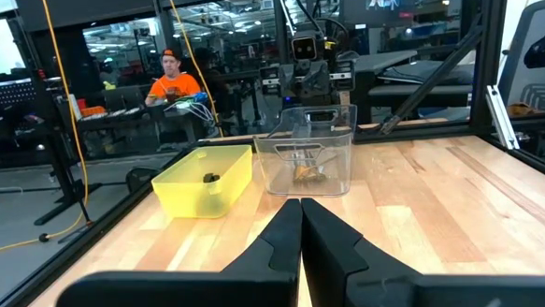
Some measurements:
| the orange shirt @ (x=169, y=83) distance from lens | 109.1 inches |
| farther of point (x=286, y=164) and point (x=42, y=184) | Point (x=42, y=184) |
| point (x=544, y=193) distance from lens | 17.2 inches |
| point (x=229, y=191) z-depth | 20.0 inches |
